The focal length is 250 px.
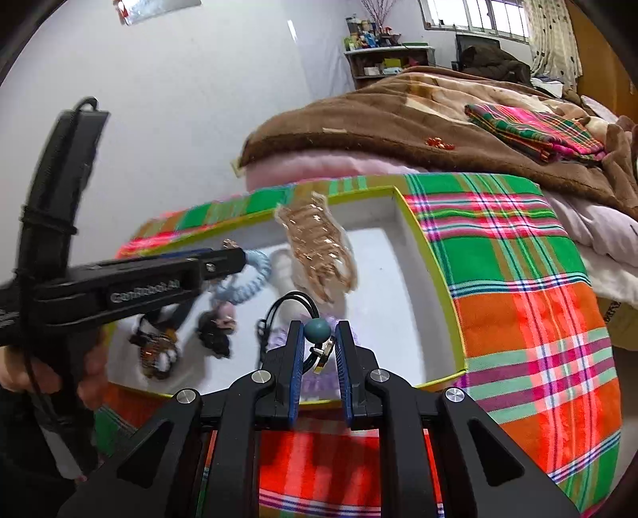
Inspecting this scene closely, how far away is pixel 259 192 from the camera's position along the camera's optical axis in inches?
11.62

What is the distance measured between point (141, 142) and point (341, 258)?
0.972 m

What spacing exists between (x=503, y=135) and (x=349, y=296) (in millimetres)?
509

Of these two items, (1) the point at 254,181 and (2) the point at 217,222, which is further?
(1) the point at 254,181

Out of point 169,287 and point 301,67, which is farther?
point 301,67

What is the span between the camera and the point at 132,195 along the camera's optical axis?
0.699 metres

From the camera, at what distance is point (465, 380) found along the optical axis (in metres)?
0.107

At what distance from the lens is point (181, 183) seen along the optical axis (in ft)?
2.839

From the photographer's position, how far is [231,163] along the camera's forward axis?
41.21 inches

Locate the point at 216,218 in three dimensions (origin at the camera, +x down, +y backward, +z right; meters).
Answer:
(-0.061, -0.284, -0.126)

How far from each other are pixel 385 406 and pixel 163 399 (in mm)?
143

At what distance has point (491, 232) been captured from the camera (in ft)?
0.550

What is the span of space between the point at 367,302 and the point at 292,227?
0.068 m

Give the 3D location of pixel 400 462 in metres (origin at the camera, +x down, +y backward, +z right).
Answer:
(0.045, -0.041, 0.019)

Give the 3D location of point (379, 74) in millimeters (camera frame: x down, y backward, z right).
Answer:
(-1668, -1580, 531)

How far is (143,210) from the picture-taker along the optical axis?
2.479ft

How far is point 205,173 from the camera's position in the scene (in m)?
0.949

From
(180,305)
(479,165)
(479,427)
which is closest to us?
(479,427)

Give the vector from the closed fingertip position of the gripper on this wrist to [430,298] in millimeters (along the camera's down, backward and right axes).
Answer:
(-18, -5, 66)

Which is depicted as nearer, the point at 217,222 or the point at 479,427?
the point at 479,427

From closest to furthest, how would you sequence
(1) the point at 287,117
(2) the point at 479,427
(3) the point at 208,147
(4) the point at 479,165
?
(2) the point at 479,427, (4) the point at 479,165, (1) the point at 287,117, (3) the point at 208,147

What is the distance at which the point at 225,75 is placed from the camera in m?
0.831

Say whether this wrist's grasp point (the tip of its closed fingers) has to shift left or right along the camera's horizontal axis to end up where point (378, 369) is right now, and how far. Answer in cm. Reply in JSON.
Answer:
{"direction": "right", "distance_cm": 2.0}

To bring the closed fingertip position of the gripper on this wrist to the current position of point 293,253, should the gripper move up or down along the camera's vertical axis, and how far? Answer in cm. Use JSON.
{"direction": "up", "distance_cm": 4.5}

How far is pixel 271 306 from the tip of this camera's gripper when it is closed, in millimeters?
53

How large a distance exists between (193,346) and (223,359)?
3.3 cm

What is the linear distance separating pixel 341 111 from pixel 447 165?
0.767 feet
